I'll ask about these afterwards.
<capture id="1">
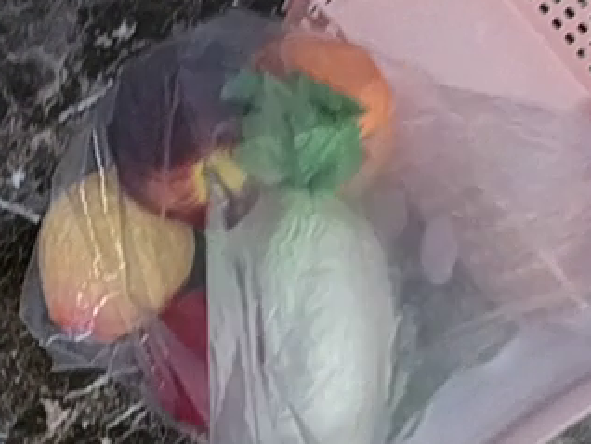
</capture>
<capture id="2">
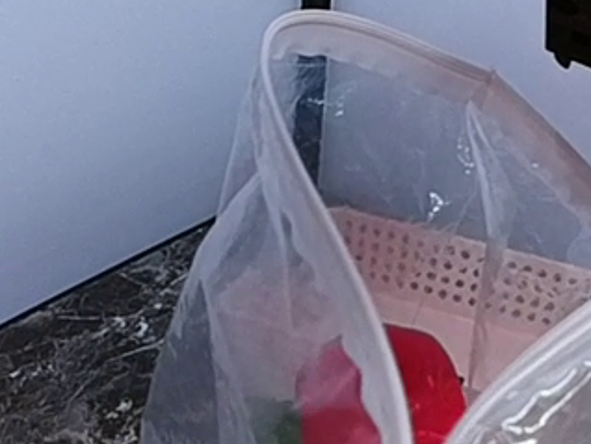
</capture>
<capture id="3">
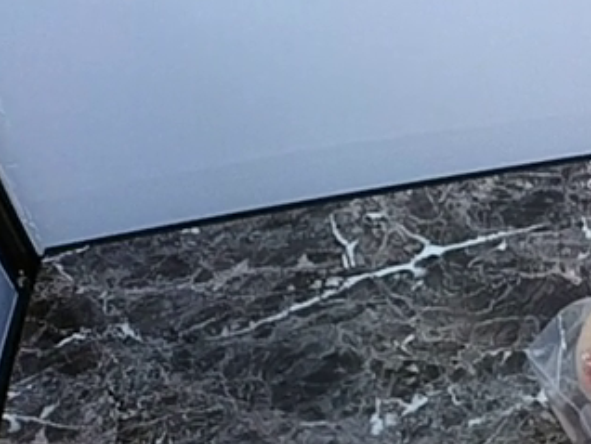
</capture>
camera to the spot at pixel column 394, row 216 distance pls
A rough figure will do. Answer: About 550 mm from the camera.
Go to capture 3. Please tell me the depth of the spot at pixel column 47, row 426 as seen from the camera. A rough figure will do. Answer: About 430 mm.
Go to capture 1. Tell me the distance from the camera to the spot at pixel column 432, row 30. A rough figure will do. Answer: 421 mm or so.
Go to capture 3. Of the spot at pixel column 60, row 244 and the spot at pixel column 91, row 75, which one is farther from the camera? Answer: I think the spot at pixel column 60, row 244.
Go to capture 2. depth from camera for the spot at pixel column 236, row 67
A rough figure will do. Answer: Roughly 782 mm from the viewpoint.
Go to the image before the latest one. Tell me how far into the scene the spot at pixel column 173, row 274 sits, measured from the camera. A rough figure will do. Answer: The spot at pixel column 173, row 274 sits about 669 mm away.
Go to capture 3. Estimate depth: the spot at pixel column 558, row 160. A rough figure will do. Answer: Roughly 605 mm from the viewpoint.
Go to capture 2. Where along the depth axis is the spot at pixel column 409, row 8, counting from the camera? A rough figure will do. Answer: The spot at pixel column 409, row 8 sits about 789 mm away.
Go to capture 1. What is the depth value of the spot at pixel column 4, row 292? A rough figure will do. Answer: Estimated at 308 mm.
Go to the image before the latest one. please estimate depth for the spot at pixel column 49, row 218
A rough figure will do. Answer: I'd say 615 mm.
